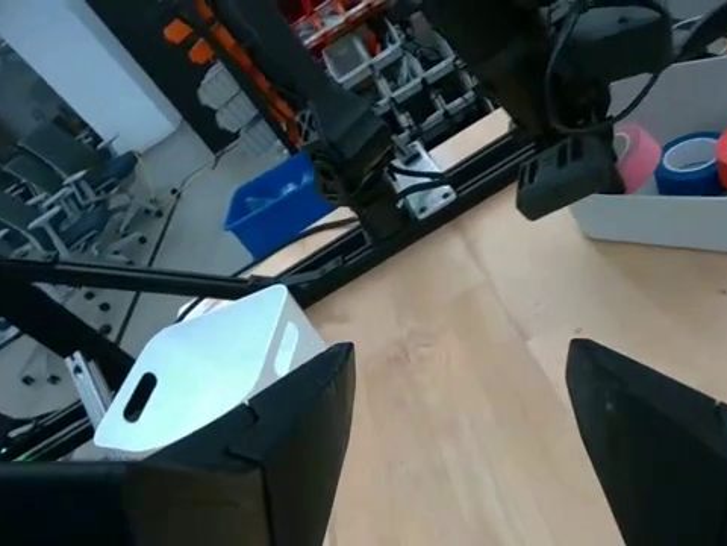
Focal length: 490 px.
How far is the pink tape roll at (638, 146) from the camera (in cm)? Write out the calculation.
Real size ≈ 4.9 cm
Opposite edges: (634, 124), (642, 184)
Apparent size = sqrt((642 - 634)^2 + (184 - 124)^2) = 61 px
Distance from the camera = focal length * real size / apparent size = 490 * 4.9 / 61 = 39.4 cm
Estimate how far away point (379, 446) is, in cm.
38.5
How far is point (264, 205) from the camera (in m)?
2.36
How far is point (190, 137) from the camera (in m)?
4.57
